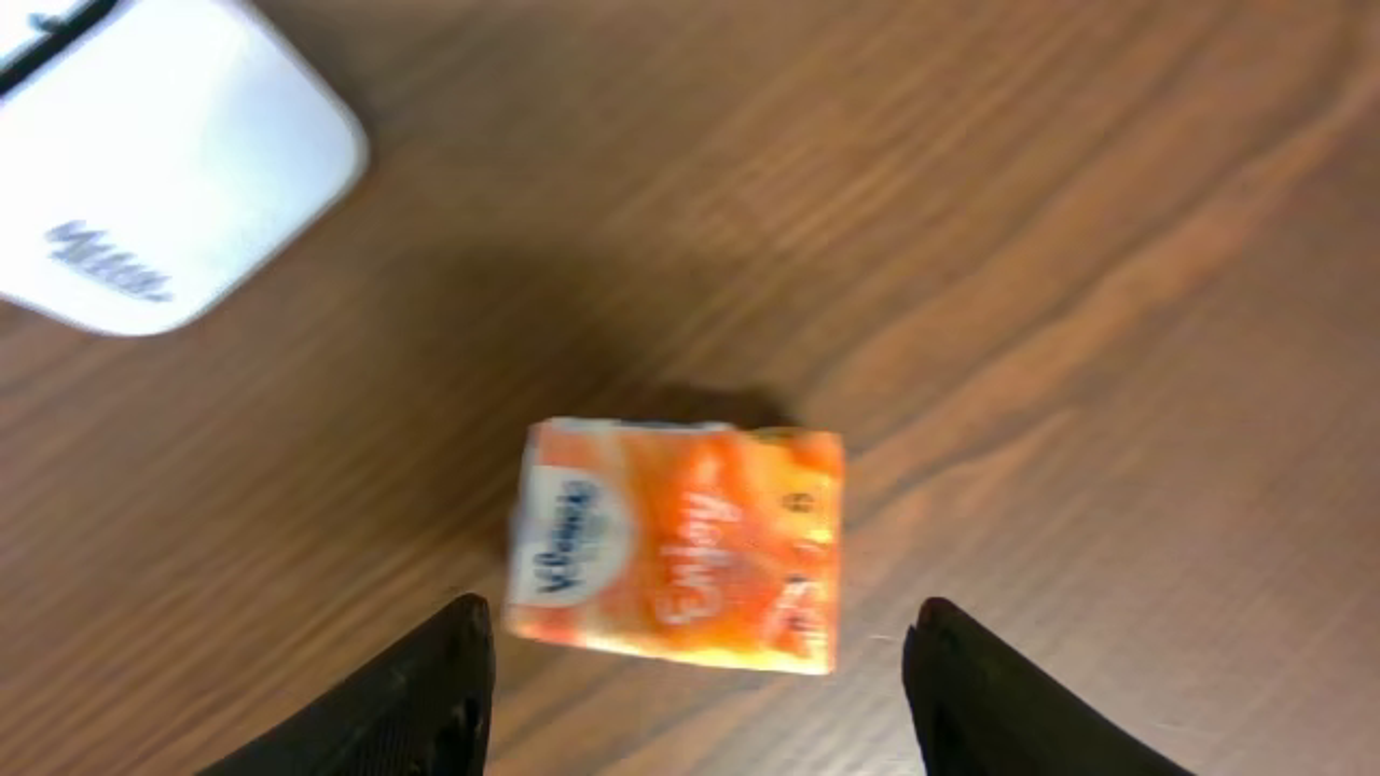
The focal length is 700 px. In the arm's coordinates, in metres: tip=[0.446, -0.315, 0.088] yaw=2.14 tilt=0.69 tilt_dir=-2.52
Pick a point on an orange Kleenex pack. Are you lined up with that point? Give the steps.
Orange Kleenex pack: pixel (673, 546)
Spot straight below the gripper: (703, 607)
Gap right in the image ~ -0.007 m
Gap up in the image ~ 0.013 m
Image right, in the arm's axes = (cos(yaw), sin(yaw)) = (cos(2.14), sin(2.14)) = (-0.539, 0.842)
Image up, in the arm's axes = (-sin(yaw), cos(yaw)) = (-0.842, -0.539)
Move = gap right * image right + gap up * image up = -0.007 * (-0.539, 0.842) + 0.013 * (-0.842, -0.539) = (-0.007, -0.013) m
Target = tip + move = (0.446, -0.315) + (-0.007, -0.013) = (0.439, -0.328) m
Length of the move = sqrt((-0.007)**2 + (-0.013)**2) = 0.015 m
Lined up (within 0.02 m)? 0.015 < 0.02, so yes
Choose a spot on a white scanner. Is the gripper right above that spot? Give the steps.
White scanner: pixel (149, 175)
Spot straight below the gripper: (703, 607)
Gap right in the image ~ -0.123 m
Gap up in the image ~ 0.092 m
Image right, in the arm's axes = (cos(yaw), sin(yaw)) = (cos(2.14), sin(2.14)) = (-0.539, 0.842)
Image up, in the arm's axes = (-sin(yaw), cos(yaw)) = (-0.842, -0.539)
Move = gap right * image right + gap up * image up = -0.123 * (-0.539, 0.842) + 0.092 * (-0.842, -0.539) = (-0.011, -0.153) m
Target = tip + move = (0.446, -0.315) + (-0.011, -0.153) = (0.435, -0.468) m
Length of the move = sqrt((-0.011)**2 + (-0.153)**2) = 0.153 m
Lined up (within 0.02 m)? 0.153 >= 0.02, so no
